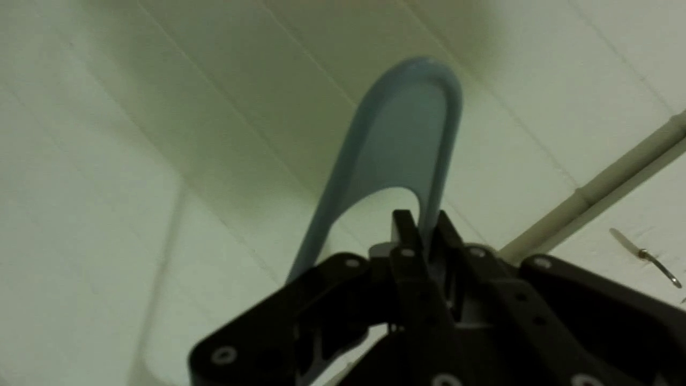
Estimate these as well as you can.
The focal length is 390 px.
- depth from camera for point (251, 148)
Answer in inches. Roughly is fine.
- Around 15 inches
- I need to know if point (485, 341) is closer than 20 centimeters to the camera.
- Yes
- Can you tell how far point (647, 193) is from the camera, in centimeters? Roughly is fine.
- Around 29 centimeters
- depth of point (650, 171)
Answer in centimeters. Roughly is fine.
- Around 29 centimeters
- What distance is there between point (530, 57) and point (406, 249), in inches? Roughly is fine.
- Around 10 inches
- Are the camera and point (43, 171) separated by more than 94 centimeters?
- No
